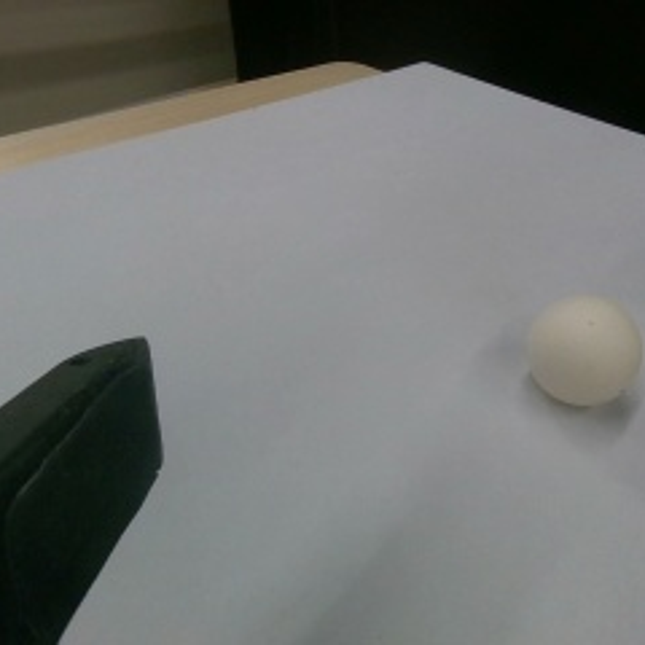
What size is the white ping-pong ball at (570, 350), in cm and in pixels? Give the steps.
Actual size: about 3.8 cm
Edge pixels: (528, 350), (640, 350)
Size in pixels = 640 - 528 = 112 px
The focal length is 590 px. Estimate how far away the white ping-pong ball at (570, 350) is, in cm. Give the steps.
Distance from the camera = focal length * actual size / size in pixels = 590 * 3.8 / 112 = 20.0 cm
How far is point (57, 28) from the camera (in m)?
1.296
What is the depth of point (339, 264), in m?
0.279
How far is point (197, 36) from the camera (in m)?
1.532
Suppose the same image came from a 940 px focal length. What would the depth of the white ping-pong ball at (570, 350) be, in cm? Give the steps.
Distance from the camera = focal length * actual size / size in pixels = 940 * 3.8 / 112 = 31.9 cm
